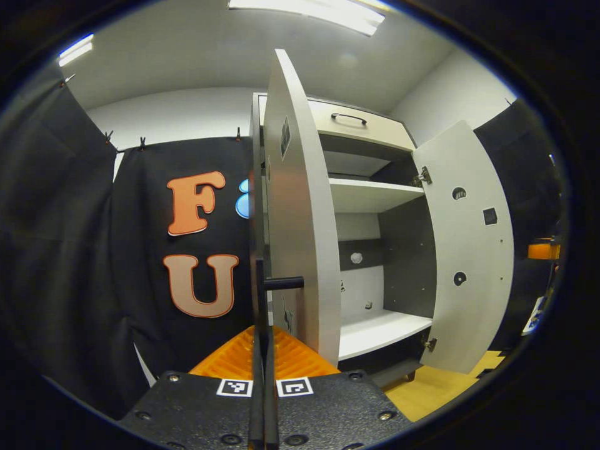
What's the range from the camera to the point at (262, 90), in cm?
155.9 centimetres
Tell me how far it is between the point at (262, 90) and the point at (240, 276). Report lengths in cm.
196.2 centimetres
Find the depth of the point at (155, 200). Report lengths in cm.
71.1 centimetres
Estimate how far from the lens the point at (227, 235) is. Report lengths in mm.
755 millimetres
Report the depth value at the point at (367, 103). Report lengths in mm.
1847 millimetres
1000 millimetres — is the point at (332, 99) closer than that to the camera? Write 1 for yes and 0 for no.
0
